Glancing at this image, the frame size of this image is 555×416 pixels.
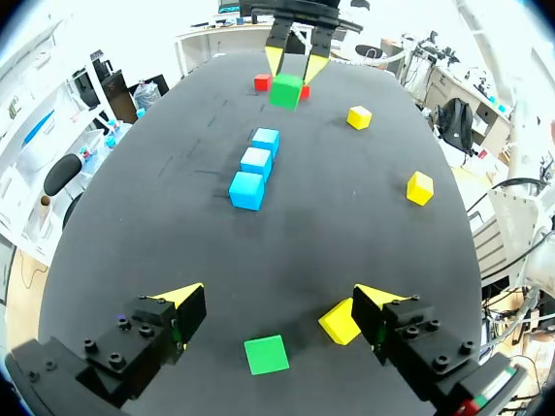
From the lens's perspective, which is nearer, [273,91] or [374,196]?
[273,91]

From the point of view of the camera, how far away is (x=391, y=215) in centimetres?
23.1

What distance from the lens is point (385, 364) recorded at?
54 mm

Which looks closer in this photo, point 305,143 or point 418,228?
point 418,228

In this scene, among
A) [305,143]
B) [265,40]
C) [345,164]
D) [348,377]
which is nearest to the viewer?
[348,377]

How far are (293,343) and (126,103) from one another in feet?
6.791

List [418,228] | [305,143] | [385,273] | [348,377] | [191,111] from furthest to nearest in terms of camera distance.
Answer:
[191,111] → [305,143] → [418,228] → [385,273] → [348,377]

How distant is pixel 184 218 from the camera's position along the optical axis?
228mm

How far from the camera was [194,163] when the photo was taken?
27.8 centimetres

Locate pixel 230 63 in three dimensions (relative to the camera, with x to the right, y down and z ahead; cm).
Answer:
(-15.6, -48.2, 54.3)

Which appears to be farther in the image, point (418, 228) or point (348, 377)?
point (418, 228)

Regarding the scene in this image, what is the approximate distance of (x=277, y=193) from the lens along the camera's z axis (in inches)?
9.76

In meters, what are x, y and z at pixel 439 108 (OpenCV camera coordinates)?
(1.449, -0.912, 1.240)

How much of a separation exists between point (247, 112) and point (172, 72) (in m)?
2.759

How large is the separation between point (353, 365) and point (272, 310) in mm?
99

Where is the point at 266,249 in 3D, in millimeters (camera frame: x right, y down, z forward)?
(-12, 43, 209)

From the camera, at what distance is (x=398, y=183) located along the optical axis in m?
0.260

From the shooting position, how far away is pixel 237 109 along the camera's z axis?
1.181ft

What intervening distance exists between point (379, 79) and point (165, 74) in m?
2.668

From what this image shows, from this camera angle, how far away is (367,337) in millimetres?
74

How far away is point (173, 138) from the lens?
317 millimetres

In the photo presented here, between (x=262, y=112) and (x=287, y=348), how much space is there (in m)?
0.367

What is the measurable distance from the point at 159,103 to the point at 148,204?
0.335 metres
